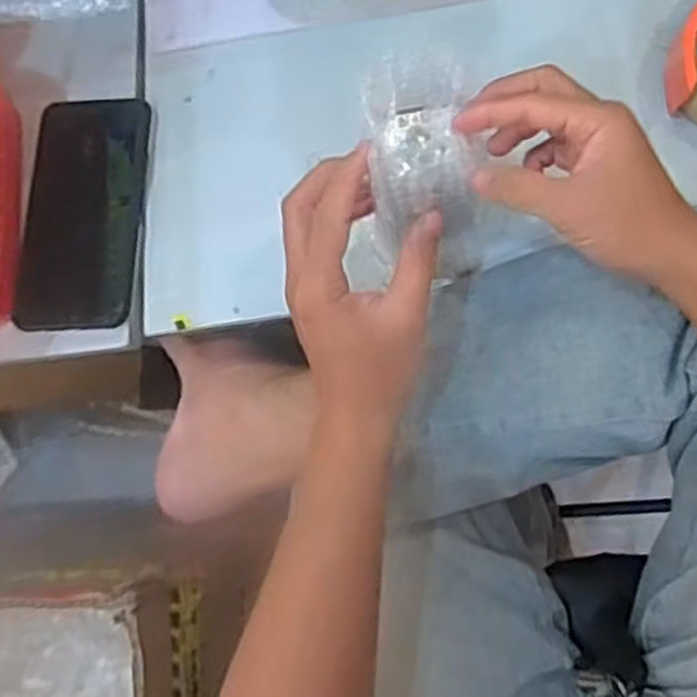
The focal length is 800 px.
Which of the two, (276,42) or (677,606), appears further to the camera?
(276,42)

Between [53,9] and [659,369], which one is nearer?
[659,369]

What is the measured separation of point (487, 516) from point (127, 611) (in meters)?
0.238

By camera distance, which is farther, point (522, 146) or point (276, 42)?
point (276, 42)

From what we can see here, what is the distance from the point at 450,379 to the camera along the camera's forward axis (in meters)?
0.525

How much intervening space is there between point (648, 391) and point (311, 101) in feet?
1.068

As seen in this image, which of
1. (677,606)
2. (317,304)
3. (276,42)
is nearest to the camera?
(317,304)

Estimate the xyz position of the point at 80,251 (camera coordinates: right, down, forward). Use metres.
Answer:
(-0.198, -0.081, 0.671)

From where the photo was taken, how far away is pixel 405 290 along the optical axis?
1.479 ft

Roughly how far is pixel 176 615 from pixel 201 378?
6.19 inches

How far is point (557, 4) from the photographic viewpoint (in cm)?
55.5

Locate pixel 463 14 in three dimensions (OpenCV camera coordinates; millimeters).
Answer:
(84, -252, 569)

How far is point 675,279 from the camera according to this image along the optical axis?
0.387 meters

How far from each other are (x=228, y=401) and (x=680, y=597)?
331 millimetres

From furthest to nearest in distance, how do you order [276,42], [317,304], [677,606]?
[276,42] > [677,606] > [317,304]

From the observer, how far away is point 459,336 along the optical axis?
529 mm

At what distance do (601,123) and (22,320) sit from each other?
0.435 meters

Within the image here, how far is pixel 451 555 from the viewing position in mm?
579

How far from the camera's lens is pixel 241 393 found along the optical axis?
2.032 feet

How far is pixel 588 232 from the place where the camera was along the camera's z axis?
15.66 inches

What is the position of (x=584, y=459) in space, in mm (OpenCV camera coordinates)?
(154, 70, 521)

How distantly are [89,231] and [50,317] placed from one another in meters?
0.077

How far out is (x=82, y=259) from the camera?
0.671 meters
